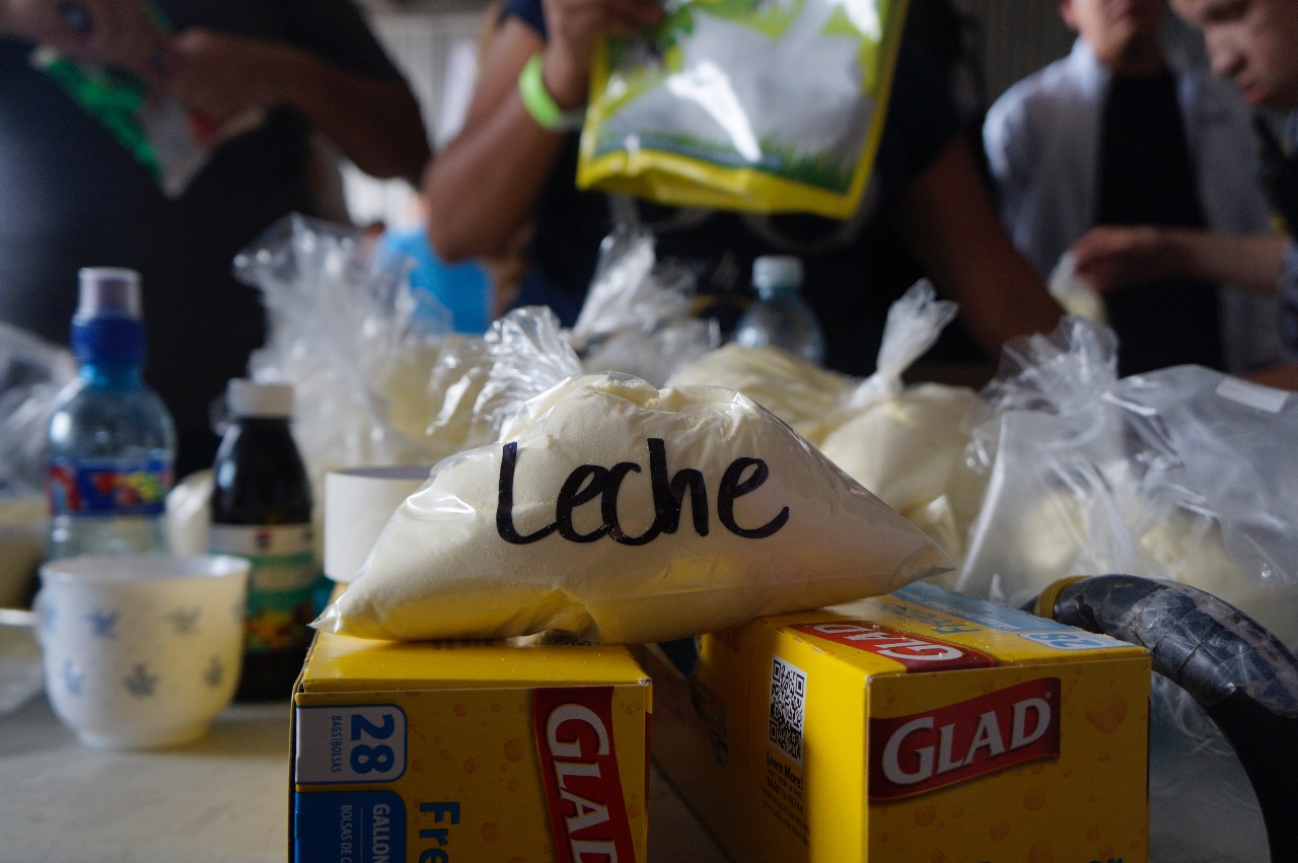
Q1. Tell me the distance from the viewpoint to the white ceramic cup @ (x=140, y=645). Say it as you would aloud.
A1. Five hundred seventy-one millimetres

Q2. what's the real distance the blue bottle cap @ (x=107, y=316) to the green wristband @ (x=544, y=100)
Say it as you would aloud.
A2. Three hundred twelve millimetres

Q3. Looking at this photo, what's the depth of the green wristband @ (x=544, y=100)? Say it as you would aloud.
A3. Eight hundred sixty-two millimetres

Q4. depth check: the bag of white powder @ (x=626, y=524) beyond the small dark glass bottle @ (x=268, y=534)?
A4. No

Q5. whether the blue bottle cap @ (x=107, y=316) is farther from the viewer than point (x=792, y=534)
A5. Yes

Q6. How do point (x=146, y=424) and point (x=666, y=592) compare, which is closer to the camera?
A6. Point (x=666, y=592)

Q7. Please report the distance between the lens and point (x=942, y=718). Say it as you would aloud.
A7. Four hundred twenty-four millimetres

